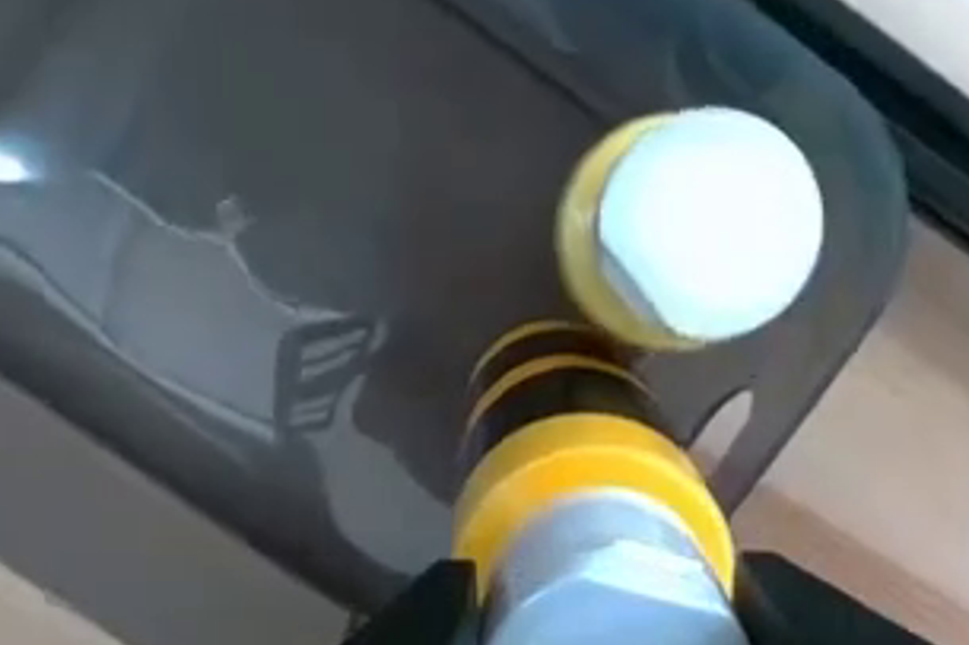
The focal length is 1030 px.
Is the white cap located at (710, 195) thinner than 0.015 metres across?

No.

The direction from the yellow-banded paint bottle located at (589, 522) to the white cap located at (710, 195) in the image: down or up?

Up.

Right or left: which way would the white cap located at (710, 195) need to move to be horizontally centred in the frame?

Left.

